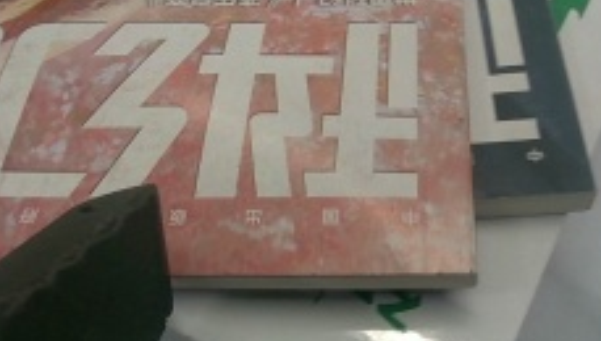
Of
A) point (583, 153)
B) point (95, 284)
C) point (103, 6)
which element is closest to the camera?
point (95, 284)

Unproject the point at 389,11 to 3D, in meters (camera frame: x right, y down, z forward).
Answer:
(0.017, -0.030, 0.106)

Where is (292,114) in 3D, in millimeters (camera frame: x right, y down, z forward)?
(-1, -9, 97)

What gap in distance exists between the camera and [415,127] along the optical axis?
0.093 metres

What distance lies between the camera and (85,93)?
4.26 inches

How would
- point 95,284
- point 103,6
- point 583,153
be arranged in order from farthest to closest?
point 103,6 → point 583,153 → point 95,284

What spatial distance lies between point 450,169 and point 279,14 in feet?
0.154

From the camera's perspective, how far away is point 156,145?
0.099m

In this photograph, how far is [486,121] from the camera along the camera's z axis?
10.8 centimetres

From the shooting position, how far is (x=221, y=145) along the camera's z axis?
97 millimetres

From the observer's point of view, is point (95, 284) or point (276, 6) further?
point (276, 6)

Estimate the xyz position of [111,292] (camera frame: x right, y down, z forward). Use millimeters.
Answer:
(-22, 15, 74)

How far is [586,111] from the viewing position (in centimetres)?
11.4

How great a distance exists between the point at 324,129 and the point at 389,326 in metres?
0.036

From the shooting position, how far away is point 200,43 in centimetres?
11.0

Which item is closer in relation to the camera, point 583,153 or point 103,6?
point 583,153

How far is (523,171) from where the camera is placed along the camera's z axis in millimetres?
101

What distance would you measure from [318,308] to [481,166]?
1.56 inches

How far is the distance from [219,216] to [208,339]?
0.027 metres

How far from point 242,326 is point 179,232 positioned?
24 millimetres

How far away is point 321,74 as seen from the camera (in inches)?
3.97

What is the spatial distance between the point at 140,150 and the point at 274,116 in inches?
0.88

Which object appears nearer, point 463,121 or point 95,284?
point 95,284
